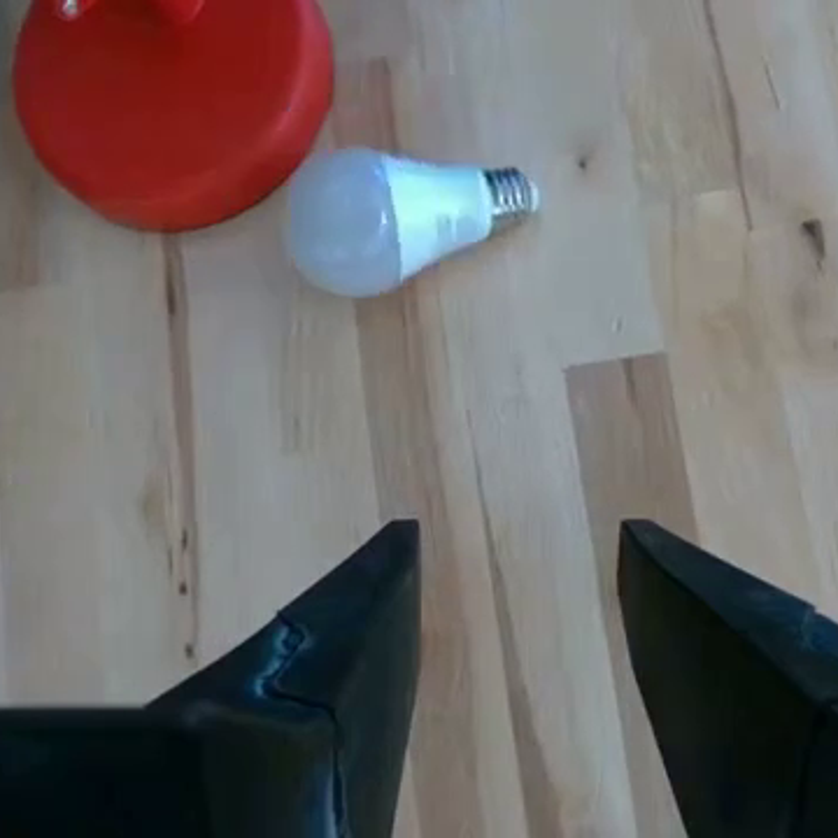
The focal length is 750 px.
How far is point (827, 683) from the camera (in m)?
0.061
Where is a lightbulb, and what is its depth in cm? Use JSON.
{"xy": [389, 217], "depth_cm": 28.6}
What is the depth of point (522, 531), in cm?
31.8
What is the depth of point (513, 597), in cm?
31.5
